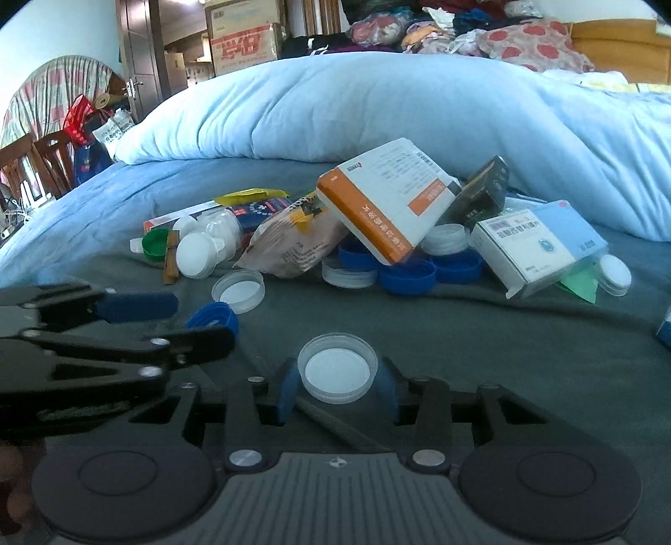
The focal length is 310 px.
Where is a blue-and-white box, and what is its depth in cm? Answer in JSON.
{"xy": [537, 247], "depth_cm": 19.0}
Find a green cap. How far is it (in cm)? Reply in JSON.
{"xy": [155, 247], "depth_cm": 27.1}
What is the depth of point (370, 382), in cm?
13.7
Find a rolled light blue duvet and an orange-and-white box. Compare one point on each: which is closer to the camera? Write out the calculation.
Rolled light blue duvet: at (357, 109), depth ≈ 41.5 cm
Orange-and-white box: at (386, 201), depth ≈ 19.9 cm
Compare the depths: 19.9 < 41.5
Closer to the camera: orange-and-white box
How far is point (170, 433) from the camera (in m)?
0.06
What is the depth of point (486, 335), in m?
0.17
